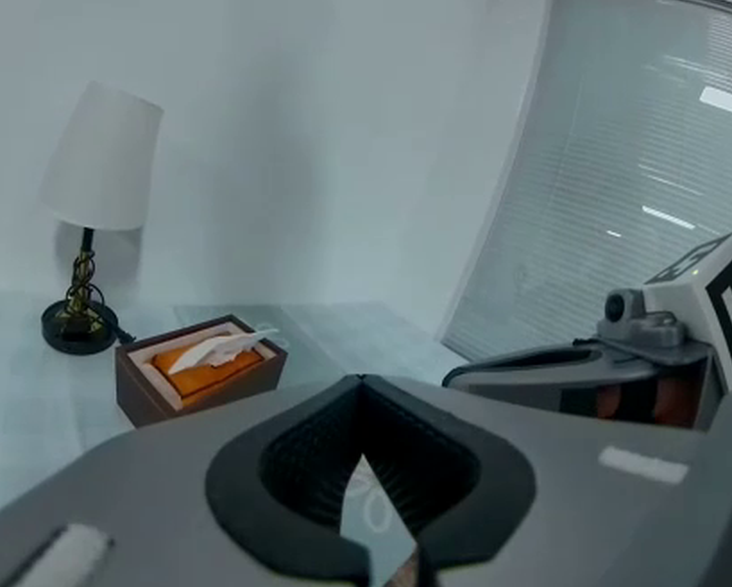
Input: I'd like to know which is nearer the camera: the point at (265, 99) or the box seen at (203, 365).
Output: It's the box seen at (203, 365).
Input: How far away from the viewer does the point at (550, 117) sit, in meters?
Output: I'd say 0.710 m.
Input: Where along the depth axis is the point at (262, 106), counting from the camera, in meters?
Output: The point at (262, 106) sits about 0.463 m away.
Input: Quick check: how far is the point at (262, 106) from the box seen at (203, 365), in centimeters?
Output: I get 50.7 cm.
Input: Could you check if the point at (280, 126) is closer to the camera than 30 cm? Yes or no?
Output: no
